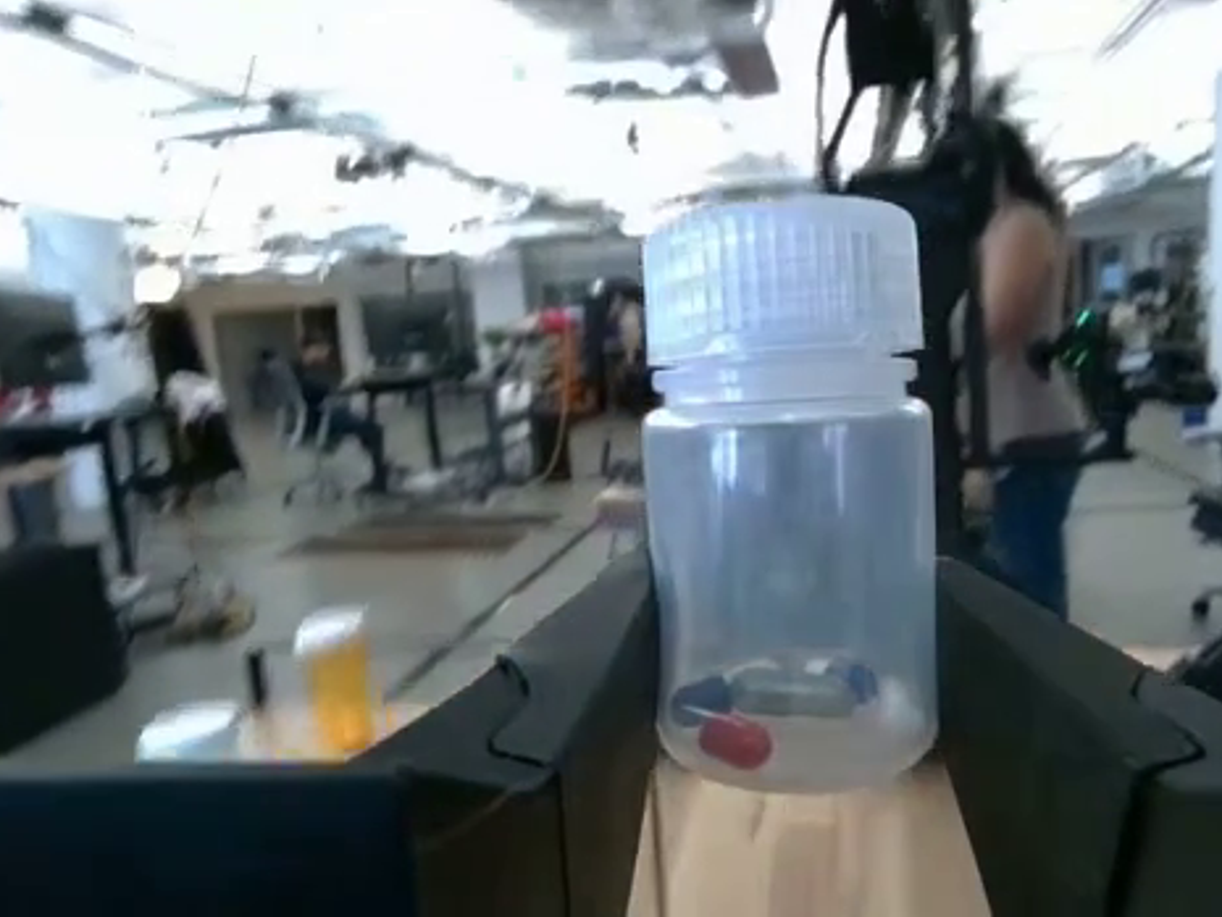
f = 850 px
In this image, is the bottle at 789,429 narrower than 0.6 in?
No.
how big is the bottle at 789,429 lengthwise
2.6 in.
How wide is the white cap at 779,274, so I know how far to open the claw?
0.7 in.
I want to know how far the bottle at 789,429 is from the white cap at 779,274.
0.7 in.
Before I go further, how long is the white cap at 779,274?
1.2 in.
